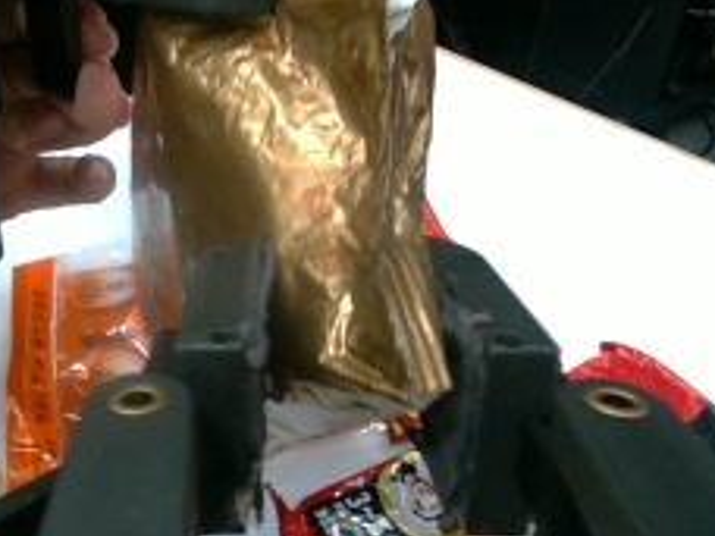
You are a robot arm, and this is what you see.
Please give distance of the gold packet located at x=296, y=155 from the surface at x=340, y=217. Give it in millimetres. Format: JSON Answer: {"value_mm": 13}
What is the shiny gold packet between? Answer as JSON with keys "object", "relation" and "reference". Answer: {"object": "gold packet", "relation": "between", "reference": "gripper jaws"}
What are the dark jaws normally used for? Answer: Gripping and holding objects
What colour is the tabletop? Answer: The tabletop is white.
